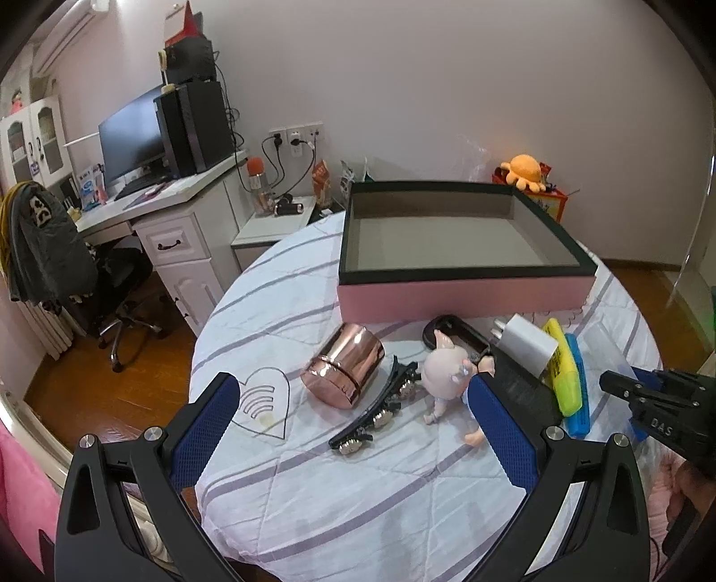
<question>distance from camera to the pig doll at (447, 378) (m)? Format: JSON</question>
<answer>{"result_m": 0.172}</answer>
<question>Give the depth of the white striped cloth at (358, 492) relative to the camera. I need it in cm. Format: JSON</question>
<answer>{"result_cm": 14.5}</answer>
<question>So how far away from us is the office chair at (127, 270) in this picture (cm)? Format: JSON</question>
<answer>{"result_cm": 101.9}</answer>
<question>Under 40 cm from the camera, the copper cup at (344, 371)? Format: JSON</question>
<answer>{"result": true}</answer>
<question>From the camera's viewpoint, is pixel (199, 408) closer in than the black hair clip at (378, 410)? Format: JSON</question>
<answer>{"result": true}</answer>
